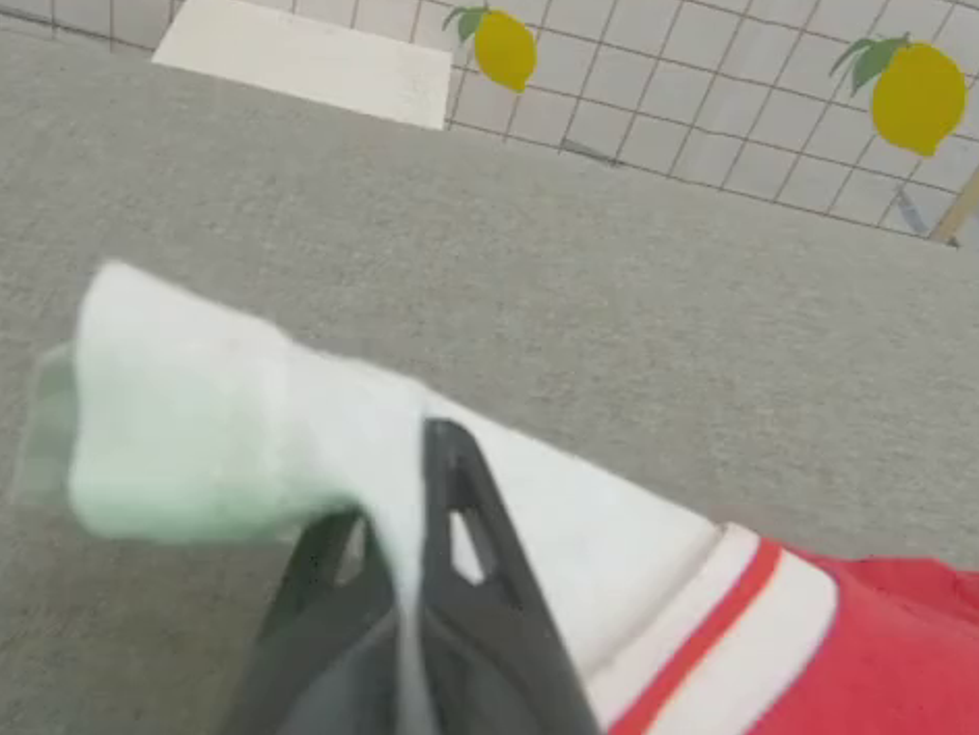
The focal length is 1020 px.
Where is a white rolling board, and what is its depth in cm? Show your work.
Pixel: (233, 40)
Edges: (170, 25), (446, 91)
Size in pixels = √((446 − 170)² + (91 − 25)²) = 284 px
Physical size ≈ 22.0 cm
Depth = focal length × physical size / size in pixels = 1020 × 22.0 / 284 = 79.0 cm
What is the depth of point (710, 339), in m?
0.286
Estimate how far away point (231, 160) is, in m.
0.310
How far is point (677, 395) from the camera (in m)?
0.264
